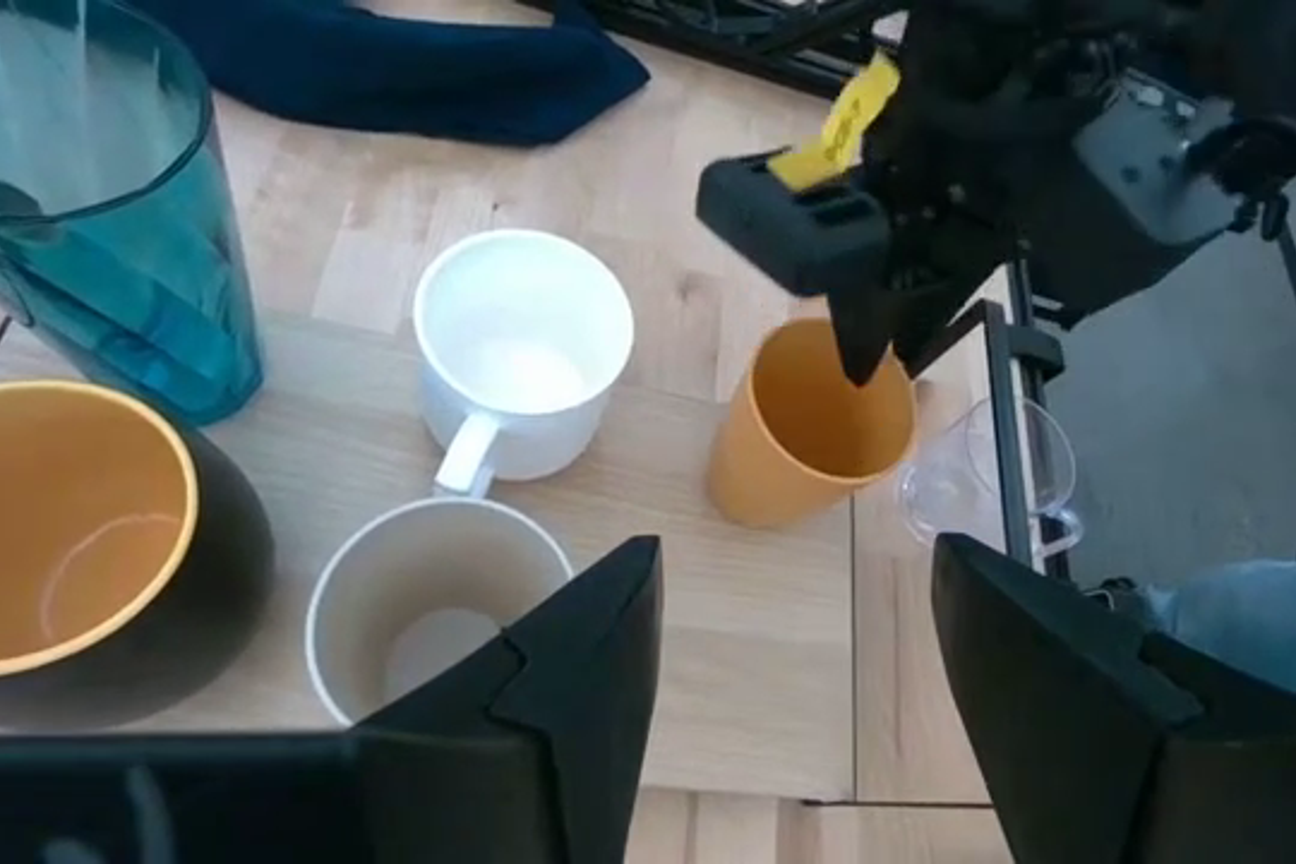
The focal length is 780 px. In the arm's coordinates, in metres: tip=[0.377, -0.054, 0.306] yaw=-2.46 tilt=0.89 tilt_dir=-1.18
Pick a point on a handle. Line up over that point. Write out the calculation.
Handle: pixel (466, 471)
Going straight down, the gripper lands at: (550, 763)
Error right in the image ≈ -0.052 m
Error up in the image ≈ 0.091 m
Image right, in the arm's axes = (cos(yaw), sin(yaw)) = (cos(-2.46), sin(-2.46)) = (-0.777, -0.630)
Image up, in the arm's axes = (-sin(yaw), cos(yaw)) = (0.630, -0.777)
Move = error right · image right + error up · image up = -0.052 · (-0.777, -0.630) + 0.091 · (0.630, -0.777) = (0.098, -0.038) m
Goal = tip + move = (0.377, -0.054) + (0.098, -0.038) = (0.475, -0.092) m
Length of the move = √(0.098² + (-0.038)²) = 0.105 m
Lined up before the move (within 0.02 m)? 0.105 ≥ 0.02, so no
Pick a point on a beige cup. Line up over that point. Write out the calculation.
Beige cup: pixel (812, 435)
Going straight down, the gripper lands at: (550, 763)
Error right in the image ≈ 0.108 m
Error up in the image ≈ 0.154 m
Image right, in the arm's axes = (cos(yaw), sin(yaw)) = (cos(-2.46), sin(-2.46)) = (-0.777, -0.630)
Image up, in the arm's axes = (-sin(yaw), cos(yaw)) = (0.630, -0.777)
Move = error right · image right + error up · image up = 0.108 · (-0.777, -0.630) + 0.154 · (0.630, -0.777) = (0.013, -0.188) m
Goal = tip + move = (0.377, -0.054) + (0.013, -0.188) = (0.390, -0.242) m
Length of the move = √(0.013² + (-0.188)²) = 0.188 m
Lined up before the move (within 0.02 m)? 0.188 ≥ 0.02, so no
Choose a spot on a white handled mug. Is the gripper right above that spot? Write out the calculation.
White handled mug: pixel (524, 315)
Going straight down, the gripper lands at: (550, 763)
Error right in the image ≈ -0.041 m
Error up in the image ≈ 0.158 m
Image right, in the arm's axes = (cos(yaw), sin(yaw)) = (cos(-2.46), sin(-2.46)) = (-0.777, -0.630)
Image up, in the arm's axes = (-sin(yaw), cos(yaw)) = (0.630, -0.777)
Move = error right · image right + error up · image up = -0.041 · (-0.777, -0.630) + 0.158 · (0.630, -0.777) = (0.131, -0.097) m
Goal = tip + move = (0.377, -0.054) + (0.131, -0.097) = (0.508, -0.151) m
Length of the move = √(0.131² + (-0.097)²) = 0.163 m
Lined up (within 0.02 m)? 0.163 ≥ 0.02, so no
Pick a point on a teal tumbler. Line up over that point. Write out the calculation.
Teal tumbler: pixel (97, 231)
Going straight down, the gripper lands at: (550, 763)
Error right in the image ≈ -0.158 m
Error up in the image ≈ 0.116 m
Image right, in the arm's axes = (cos(yaw), sin(yaw)) = (cos(-2.46), sin(-2.46)) = (-0.777, -0.630)
Image up, in the arm's axes = (-sin(yaw), cos(yaw)) = (0.630, -0.777)
Move = error right · image right + error up · image up = -0.158 · (-0.777, -0.630) + 0.116 · (0.630, -0.777) = (0.196, 0.009) m
Goal = tip + move = (0.377, -0.054) + (0.196, 0.009) = (0.573, -0.045) m
Length of the move = √(0.196² + 0.009²) = 0.196 m
Lined up before the move (within 0.02 m)? 0.196 ≥ 0.02, so no
